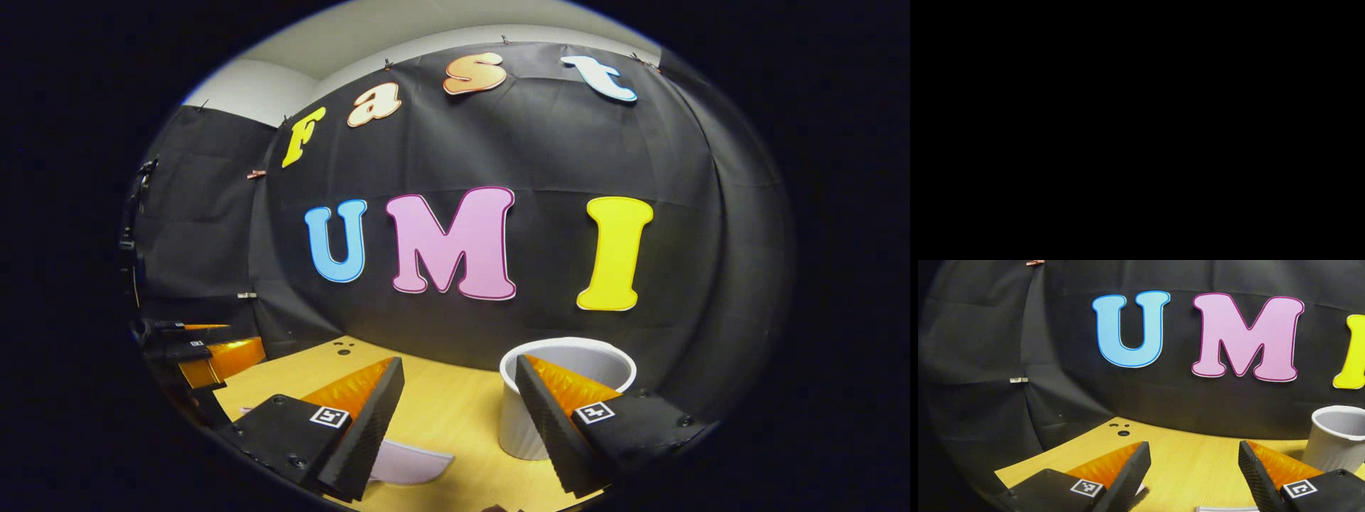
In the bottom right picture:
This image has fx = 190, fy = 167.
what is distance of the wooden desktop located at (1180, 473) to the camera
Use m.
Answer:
0.512
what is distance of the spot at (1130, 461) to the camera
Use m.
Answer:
0.115
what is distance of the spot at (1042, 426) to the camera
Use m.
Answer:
0.892
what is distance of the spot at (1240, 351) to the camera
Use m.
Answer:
0.499
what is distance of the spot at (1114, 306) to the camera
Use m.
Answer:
0.644
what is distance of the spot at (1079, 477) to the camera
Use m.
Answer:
0.092
